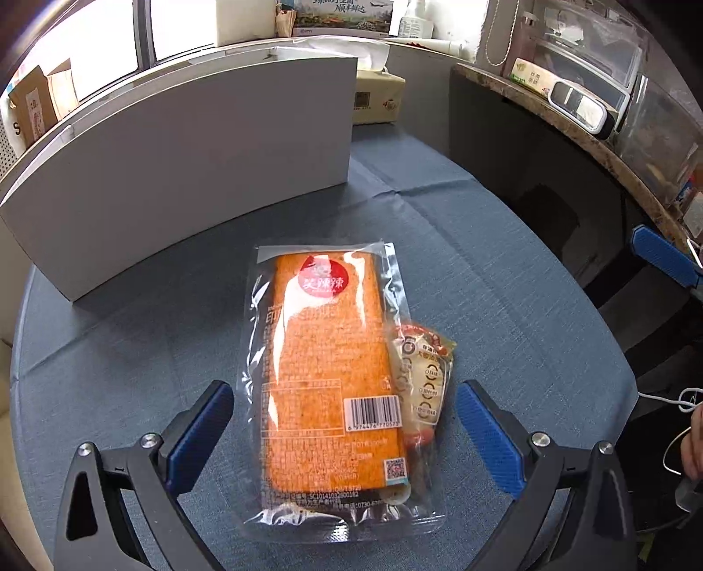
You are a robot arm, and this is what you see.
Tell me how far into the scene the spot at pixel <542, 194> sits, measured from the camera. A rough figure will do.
90 cm
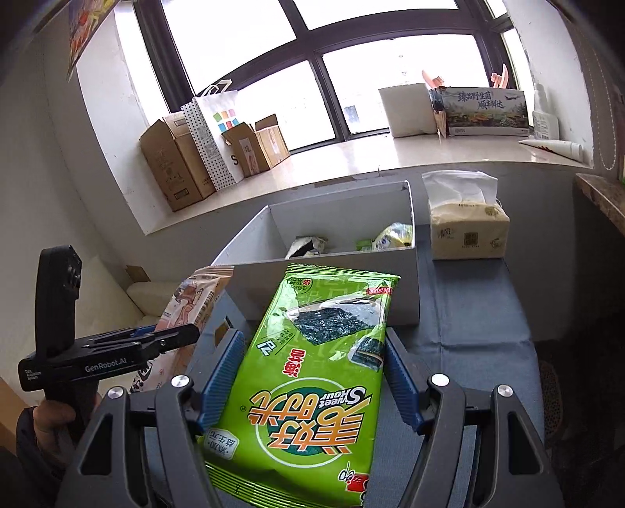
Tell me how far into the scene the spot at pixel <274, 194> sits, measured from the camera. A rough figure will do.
54 cm
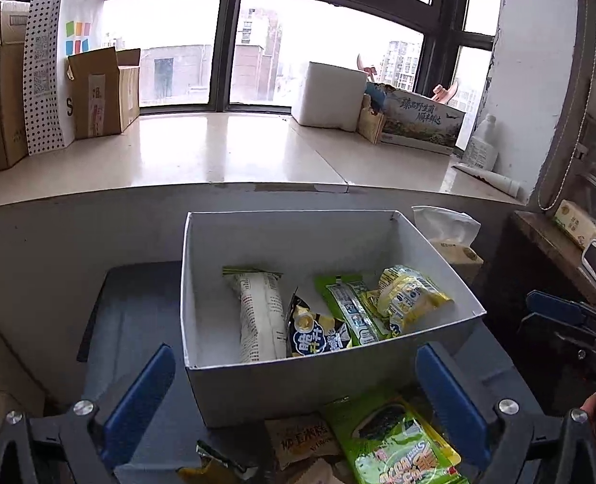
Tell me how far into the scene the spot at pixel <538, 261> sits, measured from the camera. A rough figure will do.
79 cm
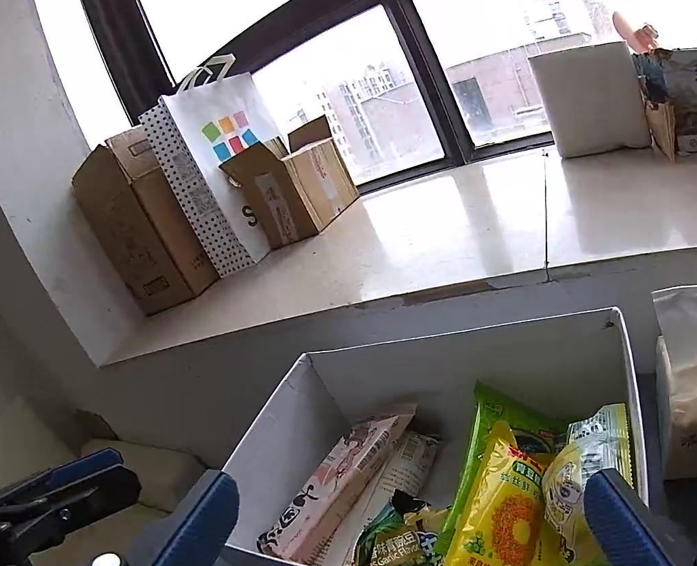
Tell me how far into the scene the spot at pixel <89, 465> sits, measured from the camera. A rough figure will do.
22 cm
